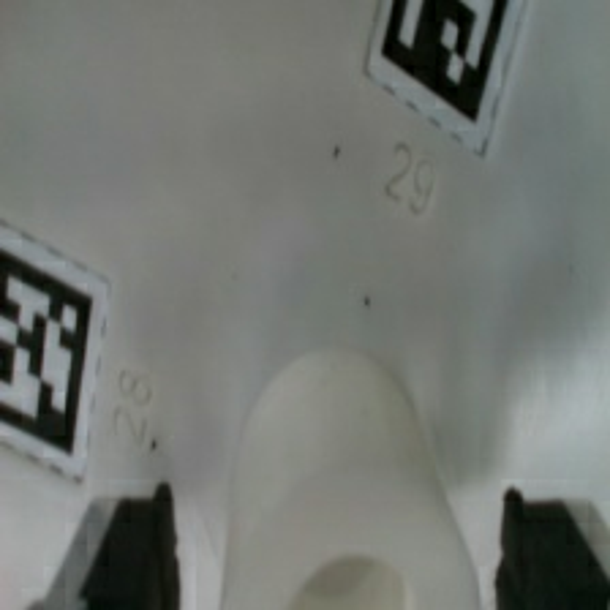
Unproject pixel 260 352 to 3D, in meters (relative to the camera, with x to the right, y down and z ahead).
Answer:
(-0.010, 0.006, 0.086)

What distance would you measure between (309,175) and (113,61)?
0.04 m

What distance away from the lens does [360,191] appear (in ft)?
0.27

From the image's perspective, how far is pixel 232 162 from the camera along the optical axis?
0.259ft

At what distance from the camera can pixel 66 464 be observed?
8.6cm

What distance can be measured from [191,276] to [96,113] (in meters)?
0.02

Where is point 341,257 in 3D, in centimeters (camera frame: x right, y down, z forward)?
(0.6, -0.5, 8.4)

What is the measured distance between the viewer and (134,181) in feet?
0.26

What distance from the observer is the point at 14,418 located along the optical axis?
8.4 centimetres

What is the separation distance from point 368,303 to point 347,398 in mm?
15

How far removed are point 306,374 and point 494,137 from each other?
44mm

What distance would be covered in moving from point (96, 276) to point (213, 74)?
31mm

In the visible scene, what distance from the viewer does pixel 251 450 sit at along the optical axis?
0.264 ft

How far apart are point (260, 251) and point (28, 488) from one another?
54 mm

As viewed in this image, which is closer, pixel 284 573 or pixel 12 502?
pixel 284 573

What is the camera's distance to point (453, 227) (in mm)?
84

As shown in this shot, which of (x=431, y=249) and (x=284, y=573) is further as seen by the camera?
(x=431, y=249)

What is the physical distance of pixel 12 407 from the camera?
83 mm

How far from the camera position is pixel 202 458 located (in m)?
0.09

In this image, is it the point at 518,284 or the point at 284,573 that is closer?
the point at 284,573

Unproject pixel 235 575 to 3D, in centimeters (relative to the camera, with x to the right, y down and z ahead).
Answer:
(-1.1, 2.4, 6.5)
